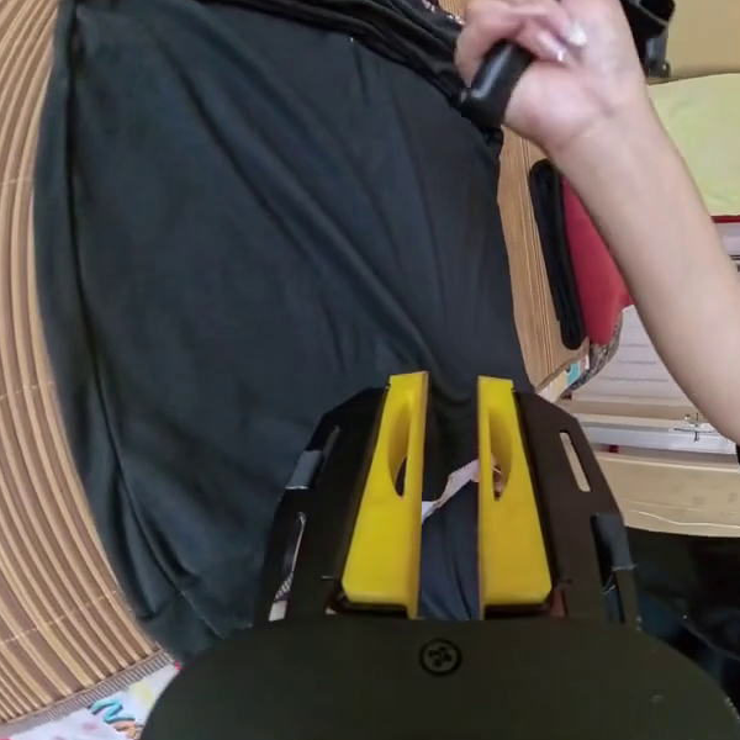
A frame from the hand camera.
is the camera less than 30 centimetres away from point (246, 419)
Yes or no?
Answer:
yes
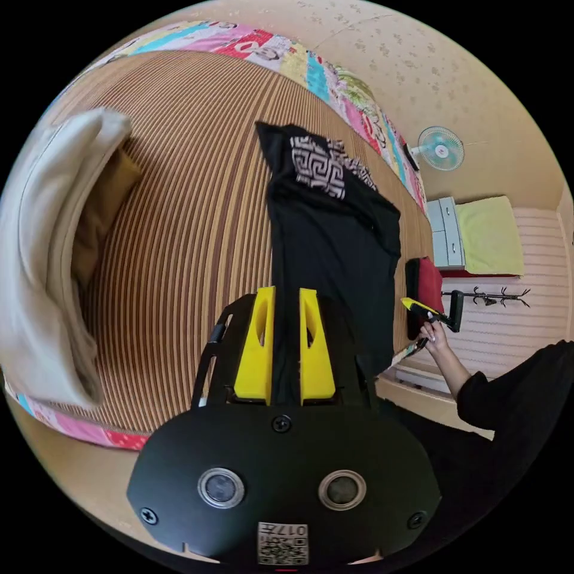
is the camera less than 6.1 centimetres away from point (150, 349)
Yes or no?
Answer:
no
